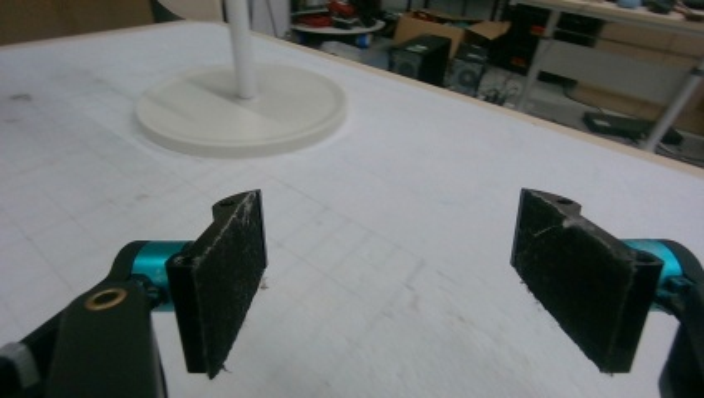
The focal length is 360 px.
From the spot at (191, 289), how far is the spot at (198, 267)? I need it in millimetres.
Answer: Just about 4 millimetres.
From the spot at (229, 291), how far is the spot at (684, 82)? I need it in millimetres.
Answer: Just about 2030 millimetres.
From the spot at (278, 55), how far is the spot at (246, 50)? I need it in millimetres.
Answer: Just about 192 millimetres.
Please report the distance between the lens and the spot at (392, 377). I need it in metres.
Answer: 0.17 metres.
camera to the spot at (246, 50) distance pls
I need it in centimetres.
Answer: I'd say 34 centimetres.
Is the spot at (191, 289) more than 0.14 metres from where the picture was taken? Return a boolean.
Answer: False
